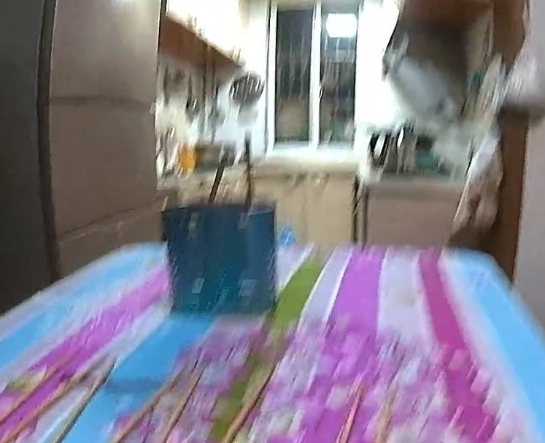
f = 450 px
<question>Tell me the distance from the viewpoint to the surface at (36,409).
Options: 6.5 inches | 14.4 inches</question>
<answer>14.4 inches</answer>
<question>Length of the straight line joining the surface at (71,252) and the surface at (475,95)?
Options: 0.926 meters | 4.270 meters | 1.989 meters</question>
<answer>1.989 meters</answer>
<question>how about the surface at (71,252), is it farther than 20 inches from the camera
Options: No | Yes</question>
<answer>Yes</answer>
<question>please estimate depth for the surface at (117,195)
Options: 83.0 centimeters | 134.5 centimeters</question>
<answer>134.5 centimeters</answer>
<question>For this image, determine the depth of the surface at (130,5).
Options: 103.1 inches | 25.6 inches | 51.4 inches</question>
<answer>51.4 inches</answer>
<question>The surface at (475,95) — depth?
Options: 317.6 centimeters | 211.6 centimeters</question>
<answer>211.6 centimeters</answer>
